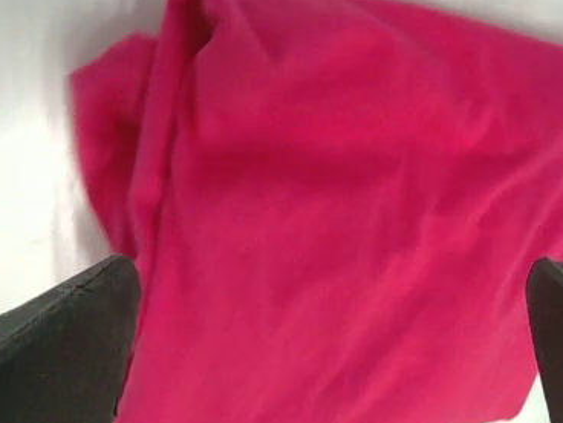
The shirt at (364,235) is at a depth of 10.5 in.
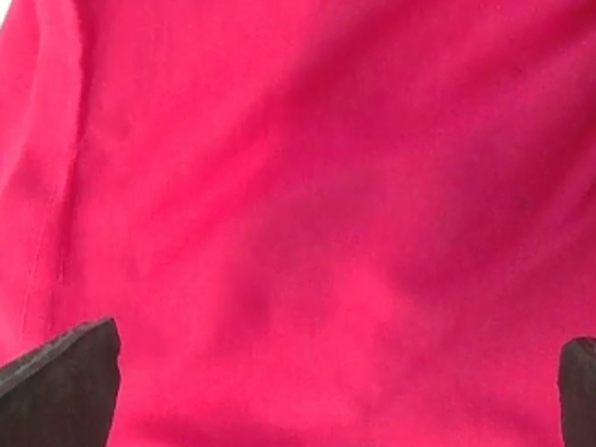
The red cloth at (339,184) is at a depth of 8.4 in.
